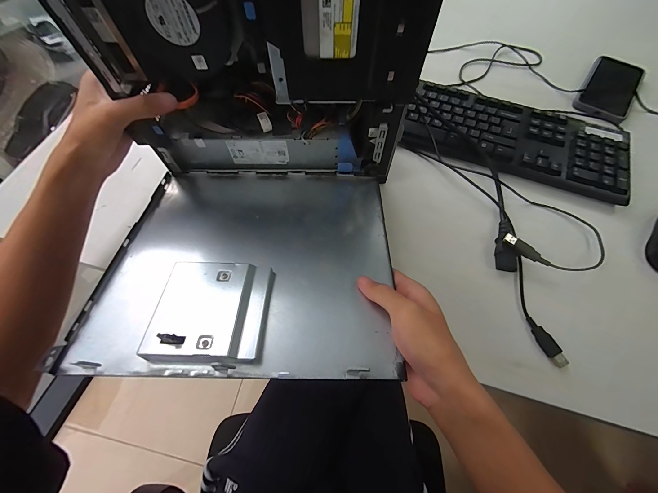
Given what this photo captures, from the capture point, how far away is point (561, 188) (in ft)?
1.325

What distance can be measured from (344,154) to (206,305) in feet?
0.834

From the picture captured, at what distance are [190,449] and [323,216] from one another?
0.996m

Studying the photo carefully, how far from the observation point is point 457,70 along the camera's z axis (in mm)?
521

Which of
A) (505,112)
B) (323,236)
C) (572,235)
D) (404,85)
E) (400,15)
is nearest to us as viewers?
(400,15)

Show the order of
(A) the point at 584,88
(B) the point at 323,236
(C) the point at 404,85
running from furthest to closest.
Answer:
1. (A) the point at 584,88
2. (B) the point at 323,236
3. (C) the point at 404,85

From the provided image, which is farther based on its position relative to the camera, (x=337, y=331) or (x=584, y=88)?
(x=584, y=88)

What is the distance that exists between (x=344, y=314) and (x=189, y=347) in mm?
139

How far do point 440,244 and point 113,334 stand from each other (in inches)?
14.90

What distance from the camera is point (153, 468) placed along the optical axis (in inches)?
34.95

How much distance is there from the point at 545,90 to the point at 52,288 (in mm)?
784

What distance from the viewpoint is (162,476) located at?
87.6 cm

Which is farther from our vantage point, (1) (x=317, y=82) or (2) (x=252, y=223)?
(2) (x=252, y=223)

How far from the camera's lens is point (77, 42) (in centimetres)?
24.4

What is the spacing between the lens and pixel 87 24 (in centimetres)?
24.6

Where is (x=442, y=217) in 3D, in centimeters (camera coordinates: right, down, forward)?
(15.9, -4.0, 38.7)

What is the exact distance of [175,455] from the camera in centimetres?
90.2

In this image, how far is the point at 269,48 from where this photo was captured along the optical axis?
0.264m

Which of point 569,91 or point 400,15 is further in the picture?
point 569,91

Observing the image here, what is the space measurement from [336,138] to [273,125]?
0.082m

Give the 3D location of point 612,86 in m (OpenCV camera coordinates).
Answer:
(0.487, -0.274, 0.477)

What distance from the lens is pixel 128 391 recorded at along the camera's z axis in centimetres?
95.1

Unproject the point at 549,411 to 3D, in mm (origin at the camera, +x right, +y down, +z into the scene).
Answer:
(809, 607, 1017)
